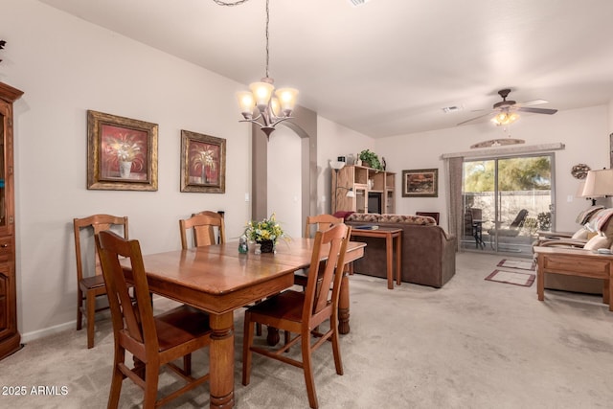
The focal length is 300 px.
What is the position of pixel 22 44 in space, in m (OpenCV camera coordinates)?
(-2.25, -1.26, 2.34)

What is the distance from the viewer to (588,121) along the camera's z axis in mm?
5156

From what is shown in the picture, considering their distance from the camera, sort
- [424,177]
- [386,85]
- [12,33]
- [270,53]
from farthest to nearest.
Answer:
[424,177] > [386,85] > [270,53] > [12,33]

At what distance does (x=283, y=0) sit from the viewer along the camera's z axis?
241cm

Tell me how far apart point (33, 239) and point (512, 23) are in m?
4.54

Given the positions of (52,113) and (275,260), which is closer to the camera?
(275,260)

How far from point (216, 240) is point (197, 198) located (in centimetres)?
59

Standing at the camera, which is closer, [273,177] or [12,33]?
[12,33]

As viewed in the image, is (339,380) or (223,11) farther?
(223,11)

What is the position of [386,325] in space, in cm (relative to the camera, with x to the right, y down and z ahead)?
(71, 107, 264)

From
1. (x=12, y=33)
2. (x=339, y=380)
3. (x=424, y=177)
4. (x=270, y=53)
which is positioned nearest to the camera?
(x=339, y=380)

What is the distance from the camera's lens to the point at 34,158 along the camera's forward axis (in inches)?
94.7

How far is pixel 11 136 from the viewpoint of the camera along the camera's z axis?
2160mm

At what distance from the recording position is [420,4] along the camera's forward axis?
245cm

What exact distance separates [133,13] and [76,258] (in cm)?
219

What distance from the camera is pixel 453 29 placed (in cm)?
280

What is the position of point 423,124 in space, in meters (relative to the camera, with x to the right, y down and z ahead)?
(2.47, -1.70, 6.25)

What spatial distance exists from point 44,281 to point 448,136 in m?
7.10

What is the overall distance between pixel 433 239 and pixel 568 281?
1605 millimetres

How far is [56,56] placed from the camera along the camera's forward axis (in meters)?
2.52

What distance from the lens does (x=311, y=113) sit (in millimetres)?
5297

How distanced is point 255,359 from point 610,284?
3534 millimetres

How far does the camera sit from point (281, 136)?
5938 millimetres
